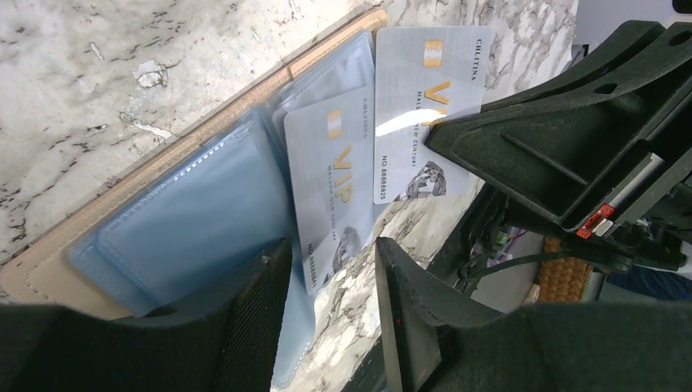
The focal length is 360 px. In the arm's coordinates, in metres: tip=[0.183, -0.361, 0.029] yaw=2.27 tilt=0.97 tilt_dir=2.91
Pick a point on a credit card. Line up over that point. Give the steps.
Credit card: at (330, 126)
Where the gripper would land: (314, 237)
Error right in the picture ≈ 0.010 m
Error up in the picture ≈ 0.046 m
Picture right, in the arm's axes = (cos(yaw), sin(yaw)) = (cos(2.27), sin(2.27)) = (-0.644, 0.765)
Picture up, in the arm's axes = (-sin(yaw), cos(yaw)) = (-0.765, -0.644)
Move = error right · picture right + error up · picture up = 0.010 · (-0.644, 0.765) + 0.046 · (-0.765, -0.644) = (-0.042, -0.022) m
Goal = tip + move = (0.183, -0.361) + (-0.042, -0.022) = (0.141, -0.383) m
Distance to move = √((-0.042)² + (-0.022)²) = 0.047 m
Lined up already (within 0.02 m)? 0.047 ≥ 0.02, so no
